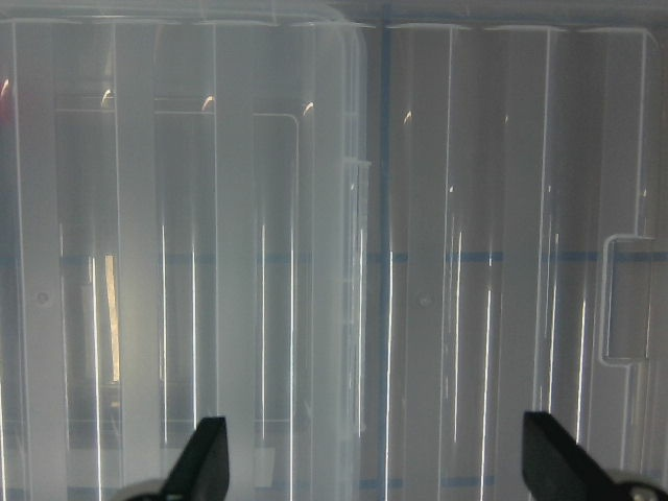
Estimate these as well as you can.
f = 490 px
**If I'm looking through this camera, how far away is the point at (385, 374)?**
0.502 m from the camera.

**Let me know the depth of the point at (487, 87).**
Estimated at 0.486 m.

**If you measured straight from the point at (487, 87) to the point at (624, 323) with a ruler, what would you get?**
About 0.286 m apart.

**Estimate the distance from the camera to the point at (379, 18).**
Depth: 0.474 m.

